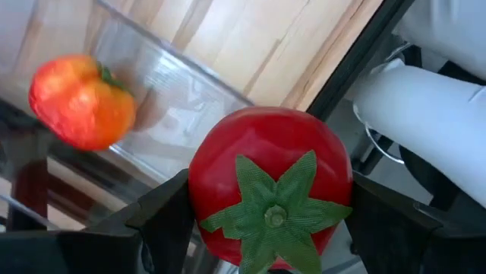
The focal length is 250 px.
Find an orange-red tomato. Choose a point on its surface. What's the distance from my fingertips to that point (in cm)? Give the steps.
Where the fingertips would meet: at (268, 182), depth ≈ 11.0 cm
Orange-red tomato: at (80, 99), depth ≈ 18.4 cm
Ahead = object depth - fingertip depth = 18.4 - 11.0 = 7.4 cm
Right of the fingertips ≈ -13.5 cm
Down from the fingertips ≈ -4.9 cm
Straight-line distance = √(ahead² + right² + down²) = √(7.4² + (-13.5)² + (-4.9)²) = 16.2 cm
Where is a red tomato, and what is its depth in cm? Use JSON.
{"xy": [269, 176], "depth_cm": 7.9}
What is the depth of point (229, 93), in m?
0.24
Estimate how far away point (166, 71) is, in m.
0.24
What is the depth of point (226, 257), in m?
0.09
